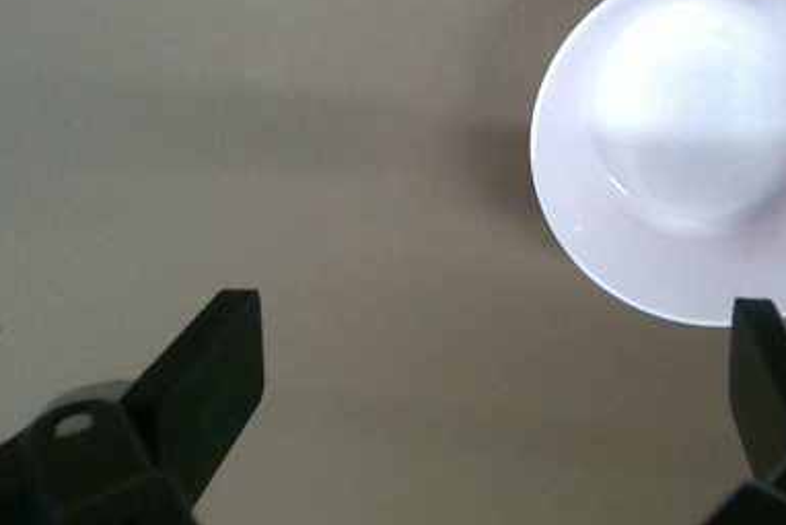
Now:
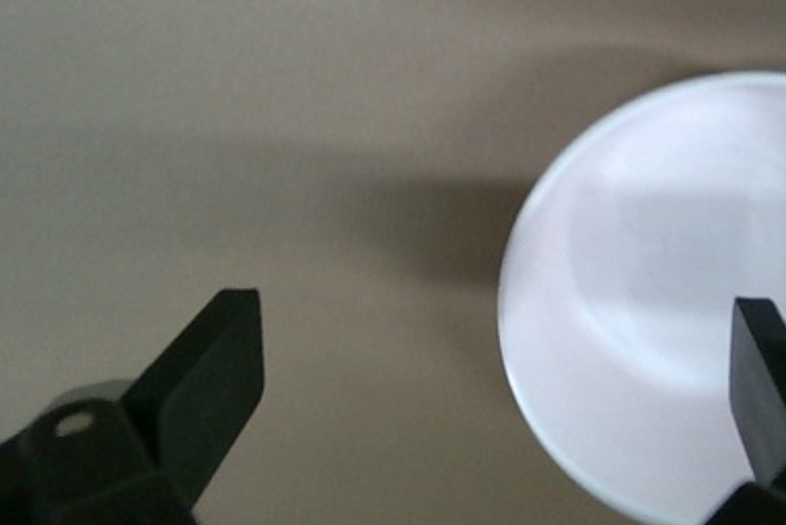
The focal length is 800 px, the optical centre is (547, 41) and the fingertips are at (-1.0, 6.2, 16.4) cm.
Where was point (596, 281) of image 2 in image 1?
[610, 147]
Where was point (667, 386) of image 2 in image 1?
[670, 228]
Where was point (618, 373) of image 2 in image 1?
[630, 219]
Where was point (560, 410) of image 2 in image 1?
[588, 246]
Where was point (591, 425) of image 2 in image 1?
[612, 256]
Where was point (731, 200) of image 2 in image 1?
[719, 84]
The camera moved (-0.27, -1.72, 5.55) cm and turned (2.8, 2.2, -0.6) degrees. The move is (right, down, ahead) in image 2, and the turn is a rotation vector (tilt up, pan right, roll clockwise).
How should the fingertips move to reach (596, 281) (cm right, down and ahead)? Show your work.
Same point in image 1: (610, 147)
Lens distortion: small
Without the rotation = (610, 147) rotated by (-2.8, -2.2, 0.6) degrees = (578, 187)
Parallax in y = 187 - 281 = -94 px
Pixels from centre = 187 - 41 = 146 px
Depth = (focal length × move down - pixels from centre × move ahead) / parallax = (800 × (-1.72) - 146 × 5.55) / (-94) = (-1376 - 810.3) / (-94) = -2186.3 / (-94) = 23.3 cm
Right of the camera = (x - centre x) × depth / focal length = (596 - 547) × 23.3 / 800 = 1.4 cm
Down from the camera = (y - centre y) × depth / focal length = (281 - 41) × 23.3 / 800 = 7.0 cm
From the fingertips = (right, down, depth) - fingertips = (1.4, 7.0, 23.3) - (-1.0, 6.2, 16.4) = (2.4, 0.8, 6.9) cm
Between the fingers? no
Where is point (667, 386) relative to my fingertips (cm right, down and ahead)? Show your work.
Same point in image 1: (670, 228)
Lens distortion: small
Without the rotation = (670, 228) rotated by (-2.8, -2.2, 0.6) degrees = (638, 270)
Parallax in y = 270 - 386 = -116 px
Pixels from centre = 270 - 41 = 229 px
Depth = (focal length × move down - pixels from centre × move ahead) / parallax = (800 × (-1.72) - 229 × 5.55) / (-116) = (-1376 - 1270.95) / (-116) = -2646.95 / (-116) = 22.8 cm
Right of the camera = (x - centre x) × depth / focal length = (667 - 547) × 22.8 / 800 = 3.4 cm
Down from the camera = (y - centre y) × depth / focal length = (386 - 41) × 22.8 / 800 = 9.8 cm
From the fingertips = (right, down, depth) - fingertips = (3.4, 9.8, 22.8) - (-1.0, 6.2, 16.4) = (4.4, 3.6, 6.4) cm
Between the fingers? no
